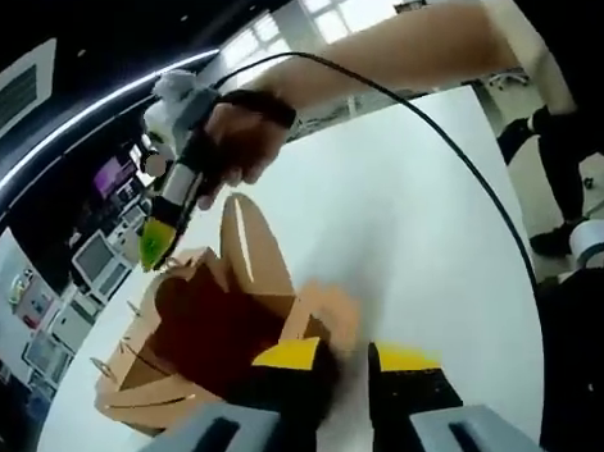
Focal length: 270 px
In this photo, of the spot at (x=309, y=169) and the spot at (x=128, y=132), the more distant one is the spot at (x=128, y=132).
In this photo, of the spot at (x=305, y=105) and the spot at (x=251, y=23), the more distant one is the spot at (x=251, y=23).
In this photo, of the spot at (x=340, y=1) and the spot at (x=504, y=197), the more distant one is the spot at (x=340, y=1).
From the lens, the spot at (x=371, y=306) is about 25.8 centimeters away.
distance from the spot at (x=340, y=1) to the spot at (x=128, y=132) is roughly 495.6 centimeters
